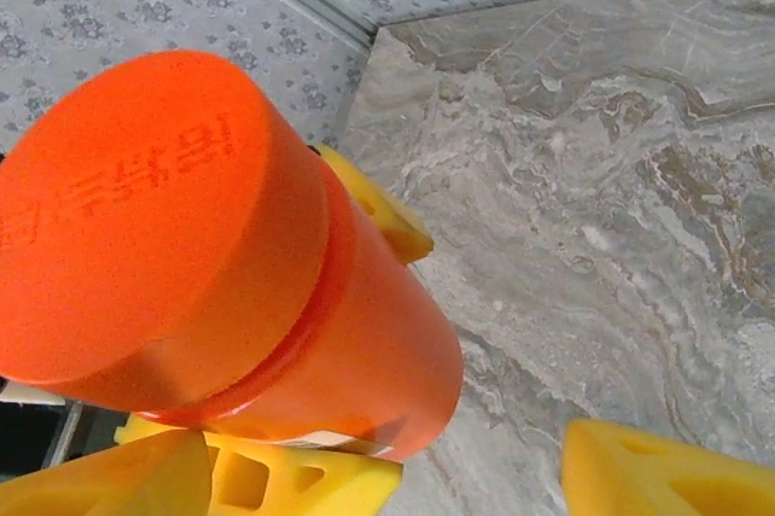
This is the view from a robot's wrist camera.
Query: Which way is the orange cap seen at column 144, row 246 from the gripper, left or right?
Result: left
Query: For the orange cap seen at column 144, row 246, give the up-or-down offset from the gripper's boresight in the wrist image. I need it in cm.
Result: 4 up
